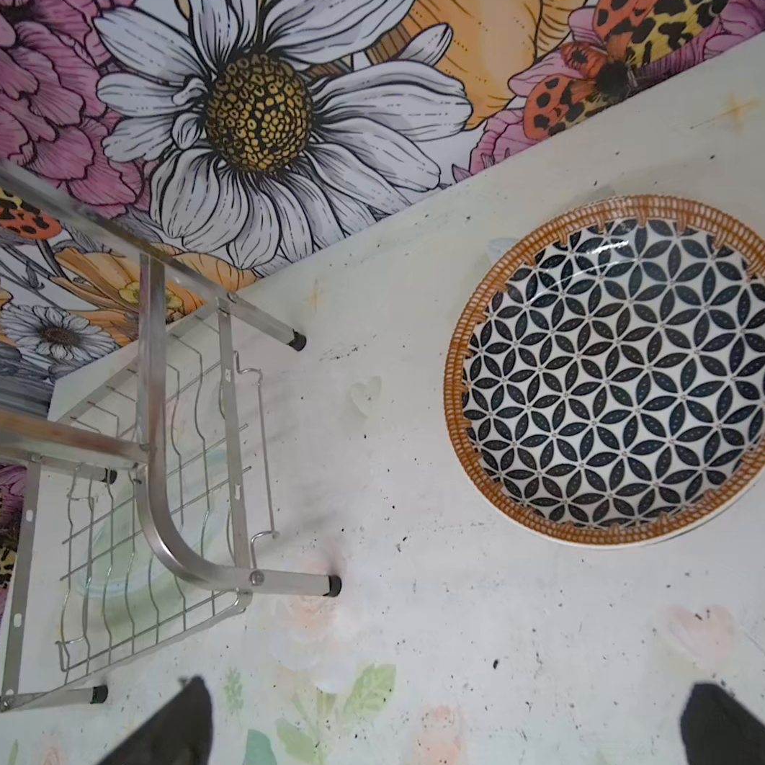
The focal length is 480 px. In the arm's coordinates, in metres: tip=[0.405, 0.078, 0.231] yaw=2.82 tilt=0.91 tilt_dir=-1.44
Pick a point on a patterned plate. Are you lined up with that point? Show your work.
Patterned plate: pixel (627, 357)
Spot straight below the gripper: (630, 643)
Offset right in the picture ≈ 0.020 m
Offset up in the picture ≈ 0.158 m
Picture right, in the arm's axes = (cos(yaw), sin(yaw)) = (cos(2.82), sin(2.82)) = (-0.949, 0.316)
Picture up, in the arm's axes = (-sin(yaw), cos(yaw)) = (-0.316, -0.949)
Move = offset right × picture right + offset up × picture up = 0.020 × (-0.949, 0.316) + 0.158 × (-0.316, -0.949) = (-0.069, -0.144) m
Goal = tip + move = (0.405, 0.078) + (-0.069, -0.144) = (0.336, -0.066) m
Length of the move = √((-0.069)² + (-0.144)²) = 0.160 m
Lined up (within 0.02 m)? 0.160 ≥ 0.02, so no
